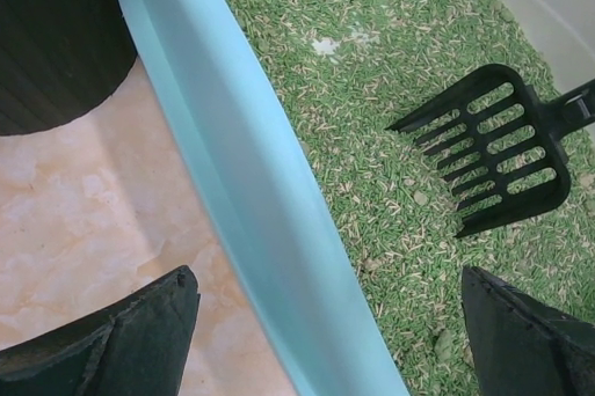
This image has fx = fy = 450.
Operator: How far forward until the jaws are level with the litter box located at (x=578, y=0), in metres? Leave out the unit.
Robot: 0.283
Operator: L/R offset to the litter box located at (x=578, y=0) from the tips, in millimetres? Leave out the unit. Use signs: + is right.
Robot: 195
